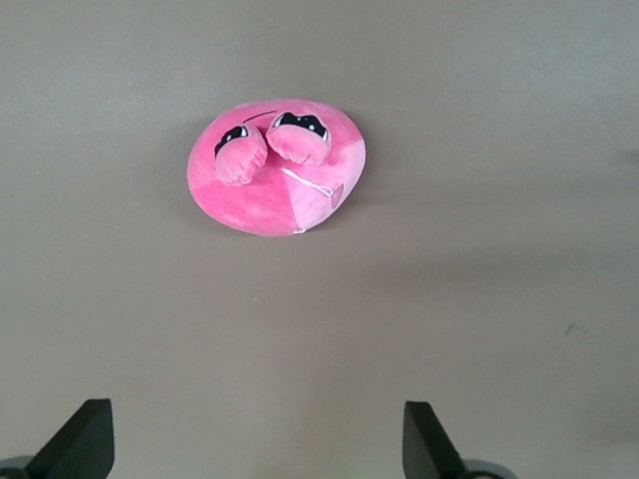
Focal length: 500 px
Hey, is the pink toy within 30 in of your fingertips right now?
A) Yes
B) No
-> A) Yes
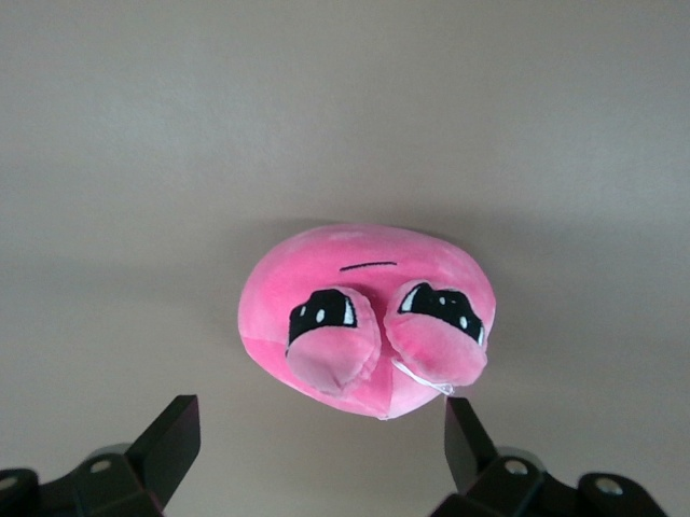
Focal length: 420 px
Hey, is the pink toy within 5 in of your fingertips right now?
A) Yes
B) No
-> A) Yes
